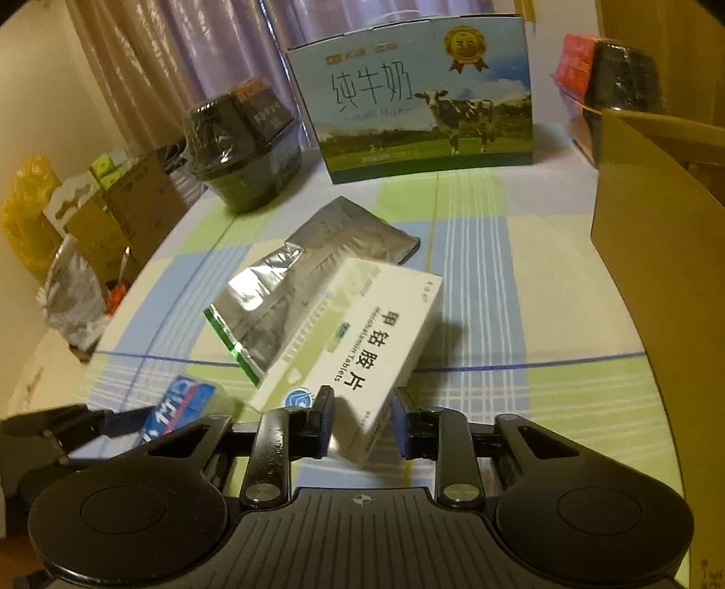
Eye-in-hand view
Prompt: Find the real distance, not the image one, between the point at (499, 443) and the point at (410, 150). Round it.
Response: Looks like 15 inches.

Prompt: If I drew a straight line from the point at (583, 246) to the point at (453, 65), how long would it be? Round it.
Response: Approximately 9 inches.

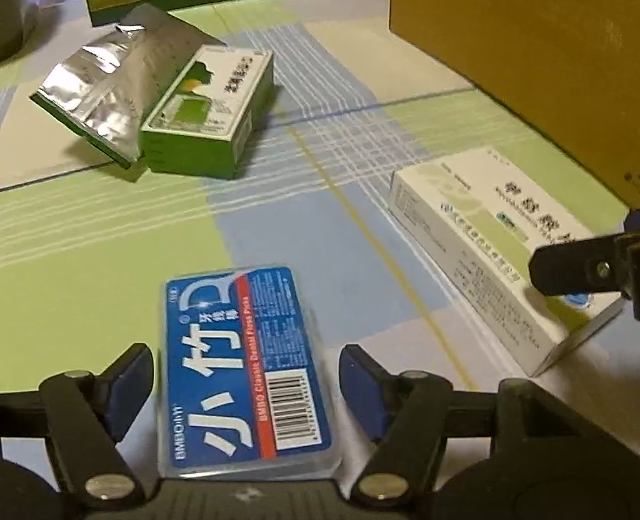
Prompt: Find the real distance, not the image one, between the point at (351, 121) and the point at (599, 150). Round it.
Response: Looks like 7 inches.

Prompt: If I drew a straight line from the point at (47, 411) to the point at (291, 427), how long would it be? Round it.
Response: Approximately 3 inches.

